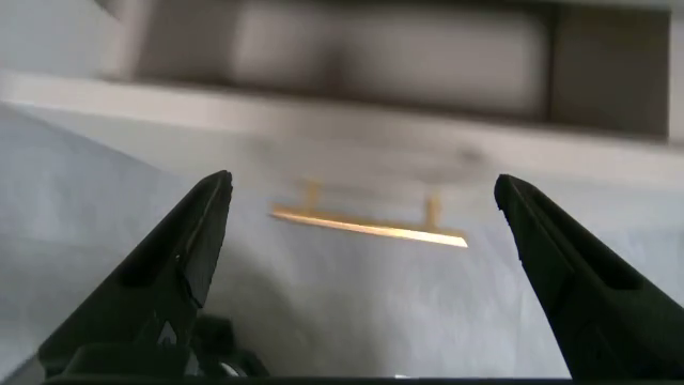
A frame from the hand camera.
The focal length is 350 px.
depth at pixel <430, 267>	26.9 inches.
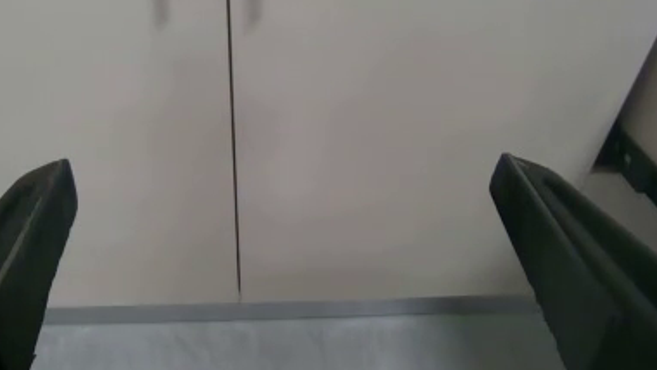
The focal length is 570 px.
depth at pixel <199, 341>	33.1 inches.
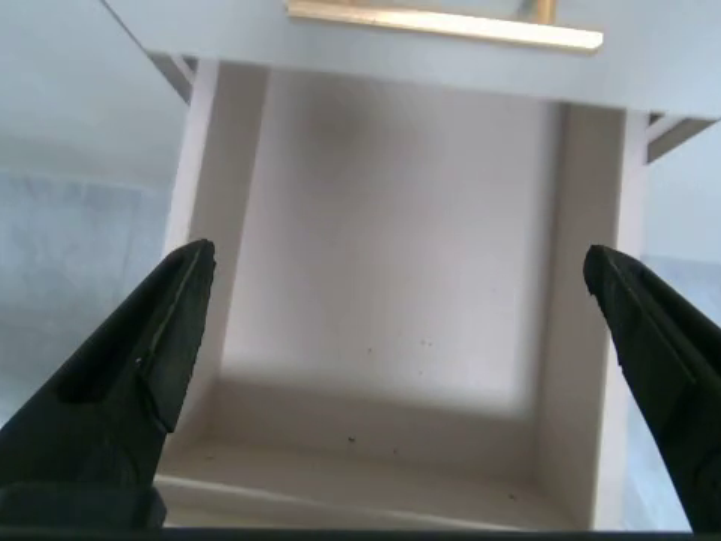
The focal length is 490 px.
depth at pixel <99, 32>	12.0 inches.
